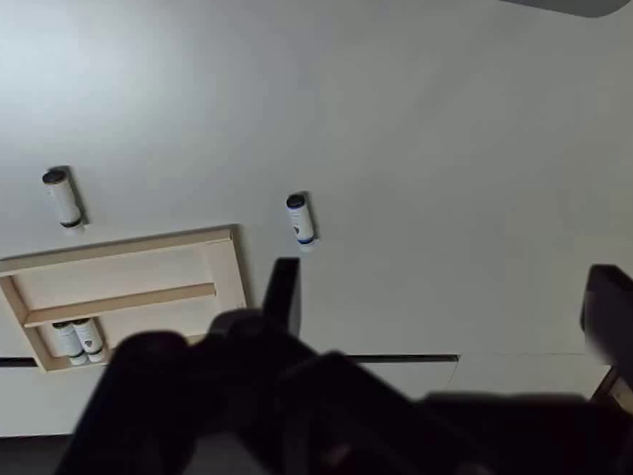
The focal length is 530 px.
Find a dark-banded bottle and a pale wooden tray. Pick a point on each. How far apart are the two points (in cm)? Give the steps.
Dark-banded bottle: pixel (63, 198), depth ≈ 60.1 cm
Pale wooden tray: pixel (112, 249), depth ≈ 66.3 cm
Difference across the image ≈ 6.7 cm
Depth difference = 66.3 − 60.1 = 6.2 cm
Total distance = √(difference across the image² + depth difference²) = √(6.7² + 6.2²) = 9.1 cm
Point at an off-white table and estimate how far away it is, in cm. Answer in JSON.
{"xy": [459, 139], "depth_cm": 68.6}
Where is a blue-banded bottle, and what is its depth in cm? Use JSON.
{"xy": [300, 219], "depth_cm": 68.1}
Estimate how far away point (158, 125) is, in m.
0.592
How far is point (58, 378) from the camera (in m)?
0.770
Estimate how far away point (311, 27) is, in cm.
56.8
